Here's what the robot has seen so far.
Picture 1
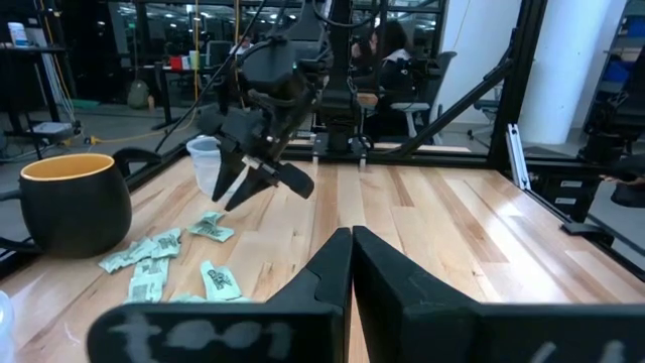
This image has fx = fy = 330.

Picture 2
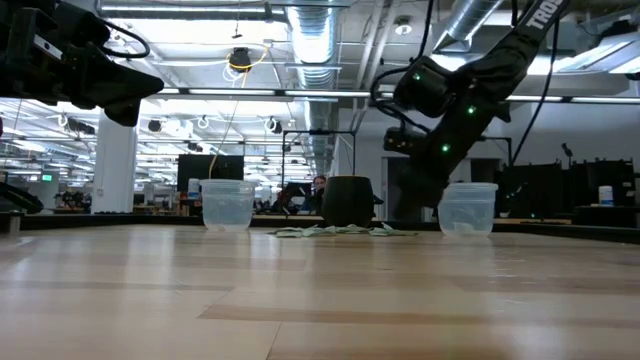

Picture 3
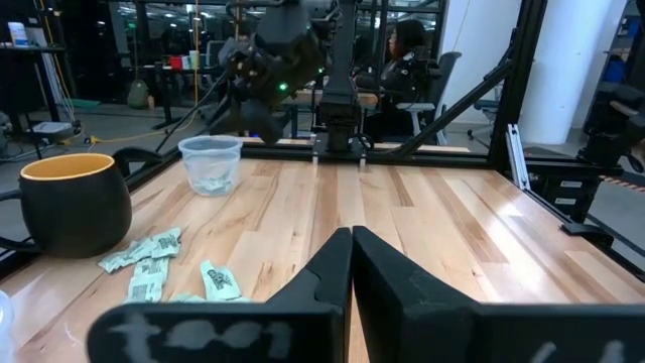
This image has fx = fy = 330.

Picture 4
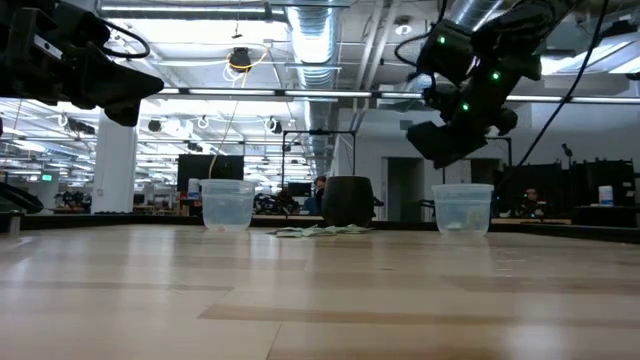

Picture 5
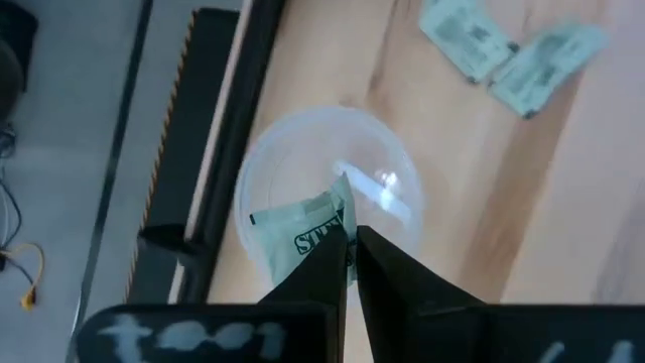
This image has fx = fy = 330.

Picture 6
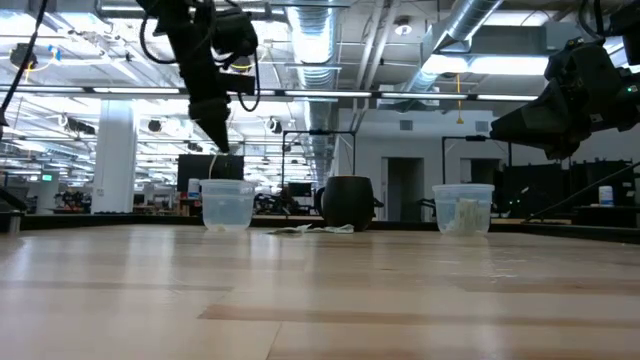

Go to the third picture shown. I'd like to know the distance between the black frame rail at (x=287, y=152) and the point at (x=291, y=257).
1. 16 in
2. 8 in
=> 1
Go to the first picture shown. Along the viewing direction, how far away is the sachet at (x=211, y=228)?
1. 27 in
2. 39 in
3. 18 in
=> 3
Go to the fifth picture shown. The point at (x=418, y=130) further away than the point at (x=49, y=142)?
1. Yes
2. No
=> 2
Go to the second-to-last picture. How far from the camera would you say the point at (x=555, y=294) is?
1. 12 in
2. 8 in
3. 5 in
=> 2
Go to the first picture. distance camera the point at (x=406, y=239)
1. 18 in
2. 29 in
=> 1
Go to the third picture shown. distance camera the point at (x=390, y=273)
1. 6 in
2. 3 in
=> 2
